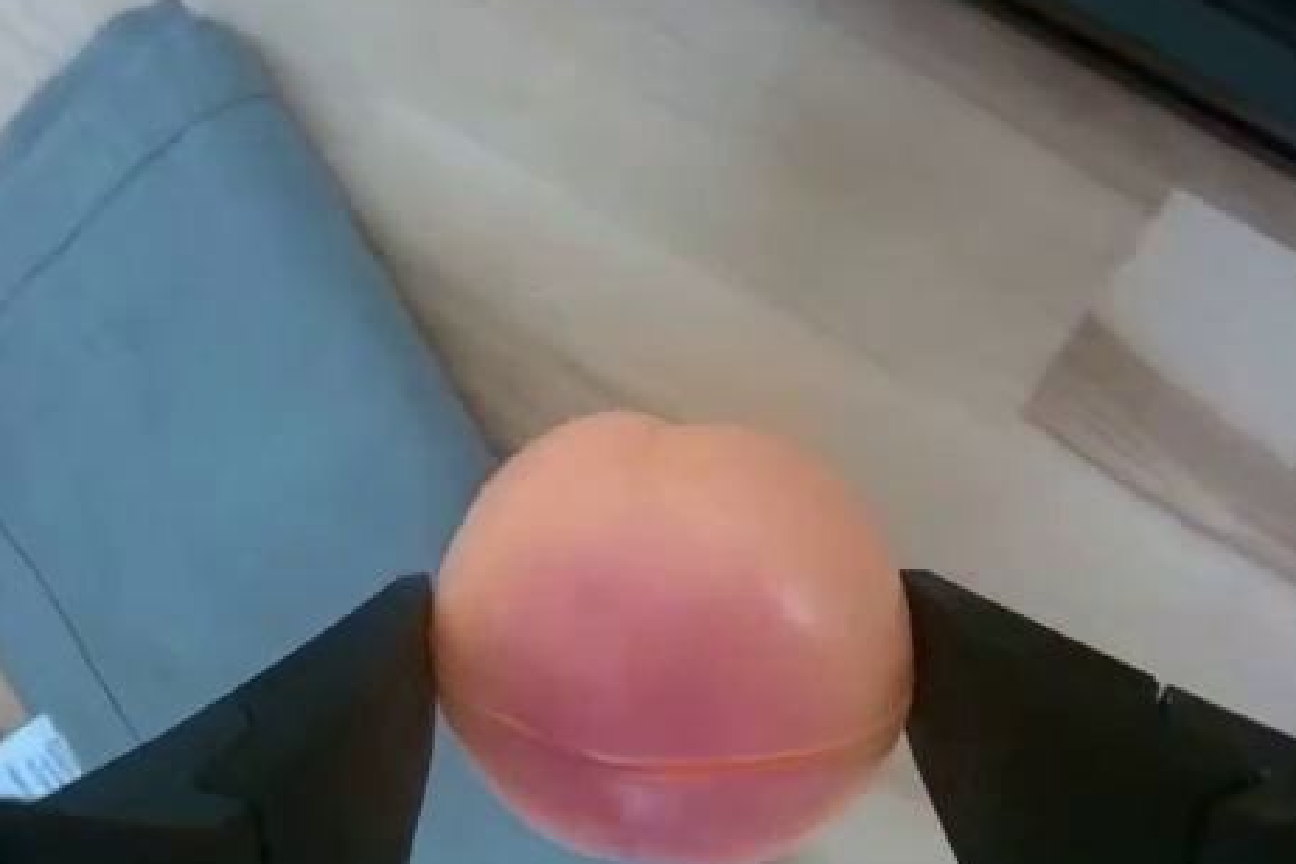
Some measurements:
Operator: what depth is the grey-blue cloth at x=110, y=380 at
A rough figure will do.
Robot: Close to 16 centimeters.
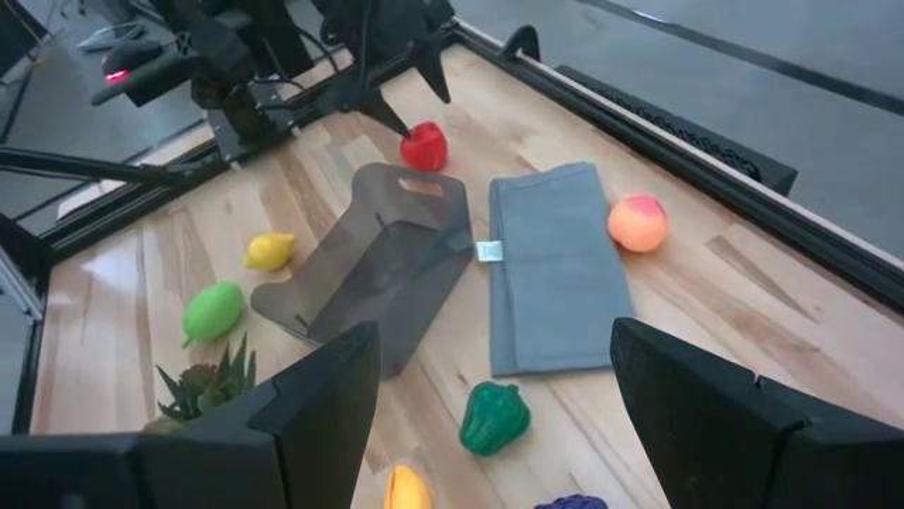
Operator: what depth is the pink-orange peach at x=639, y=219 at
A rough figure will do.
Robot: Close to 41 centimeters.
